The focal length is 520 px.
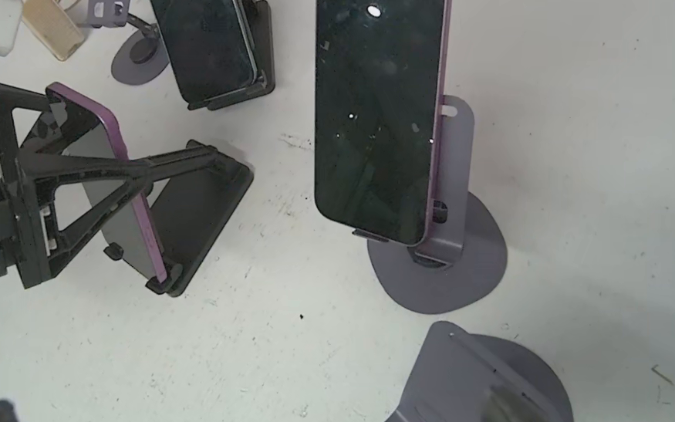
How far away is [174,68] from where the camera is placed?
16.22 inches

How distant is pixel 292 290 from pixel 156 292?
0.100 meters

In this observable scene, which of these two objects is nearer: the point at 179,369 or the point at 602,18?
the point at 179,369

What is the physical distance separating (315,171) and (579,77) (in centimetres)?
20.9

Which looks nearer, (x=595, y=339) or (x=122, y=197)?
(x=122, y=197)

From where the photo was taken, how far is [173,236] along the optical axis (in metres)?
0.410

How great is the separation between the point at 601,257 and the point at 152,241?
0.896 ft

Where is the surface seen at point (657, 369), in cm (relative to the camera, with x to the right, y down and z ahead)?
(15.6, 7.2, 32.1)

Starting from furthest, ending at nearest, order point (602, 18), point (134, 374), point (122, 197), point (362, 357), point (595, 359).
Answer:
1. point (602, 18)
2. point (134, 374)
3. point (362, 357)
4. point (595, 359)
5. point (122, 197)

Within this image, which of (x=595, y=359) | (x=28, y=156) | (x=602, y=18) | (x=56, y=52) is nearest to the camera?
(x=28, y=156)

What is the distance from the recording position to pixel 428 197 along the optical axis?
11.19 inches

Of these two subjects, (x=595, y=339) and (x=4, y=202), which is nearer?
(x=4, y=202)

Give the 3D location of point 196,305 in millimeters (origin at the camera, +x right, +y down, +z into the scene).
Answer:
(-107, 66, 387)

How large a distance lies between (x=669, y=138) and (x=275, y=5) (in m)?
0.329

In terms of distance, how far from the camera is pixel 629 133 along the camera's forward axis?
0.377 meters

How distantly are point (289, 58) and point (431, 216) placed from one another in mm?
241

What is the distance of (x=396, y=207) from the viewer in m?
0.297

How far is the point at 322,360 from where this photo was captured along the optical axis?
0.353m

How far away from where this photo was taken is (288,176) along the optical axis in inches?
16.40

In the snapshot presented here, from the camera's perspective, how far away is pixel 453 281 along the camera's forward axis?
0.356m

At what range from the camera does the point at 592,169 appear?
37.2cm

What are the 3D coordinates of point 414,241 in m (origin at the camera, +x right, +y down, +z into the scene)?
(0.038, 0.013, 0.300)

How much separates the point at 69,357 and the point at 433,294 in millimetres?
275
